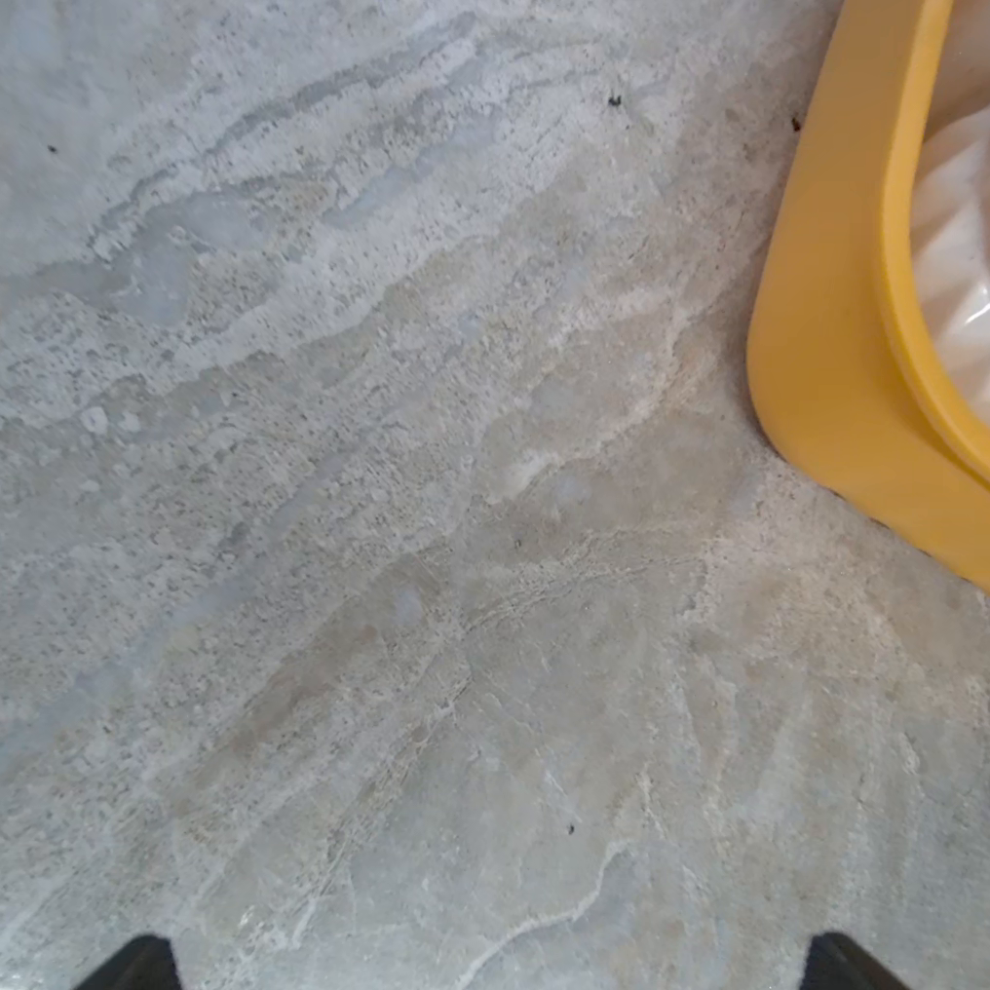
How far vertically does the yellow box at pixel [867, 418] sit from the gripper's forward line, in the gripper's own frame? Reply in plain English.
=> Jog 5 cm up.
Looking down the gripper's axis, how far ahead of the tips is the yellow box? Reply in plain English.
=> Roughly 11 cm.
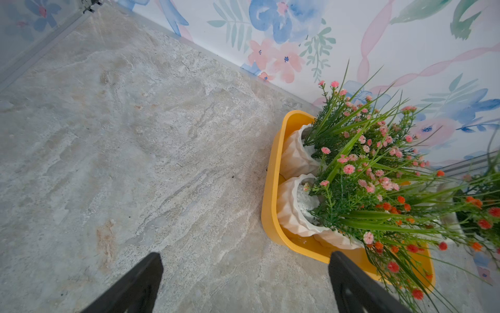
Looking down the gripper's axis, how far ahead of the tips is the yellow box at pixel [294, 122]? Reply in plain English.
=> Roughly 28 cm.
